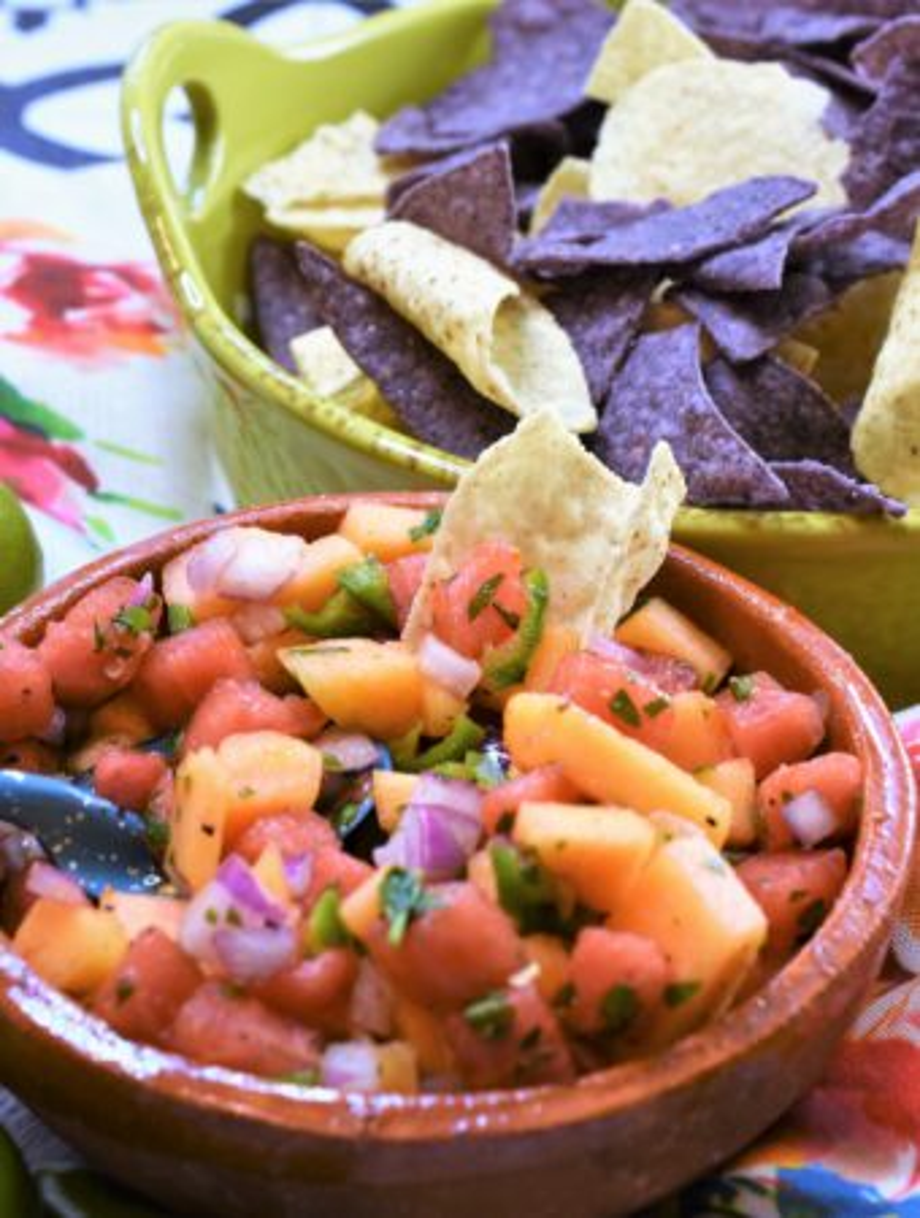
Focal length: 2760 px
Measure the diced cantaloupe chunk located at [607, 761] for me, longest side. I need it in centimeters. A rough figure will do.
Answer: 4
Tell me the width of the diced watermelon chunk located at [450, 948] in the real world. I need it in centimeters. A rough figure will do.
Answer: 2
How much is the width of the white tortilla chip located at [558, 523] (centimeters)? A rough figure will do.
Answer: 4
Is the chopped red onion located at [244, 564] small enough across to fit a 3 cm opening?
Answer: yes
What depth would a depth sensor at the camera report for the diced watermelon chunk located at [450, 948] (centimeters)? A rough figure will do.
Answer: 39
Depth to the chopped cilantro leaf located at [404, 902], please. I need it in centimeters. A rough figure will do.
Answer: 40
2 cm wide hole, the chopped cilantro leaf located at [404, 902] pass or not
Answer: yes
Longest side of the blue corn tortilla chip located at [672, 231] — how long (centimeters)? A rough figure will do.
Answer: 6
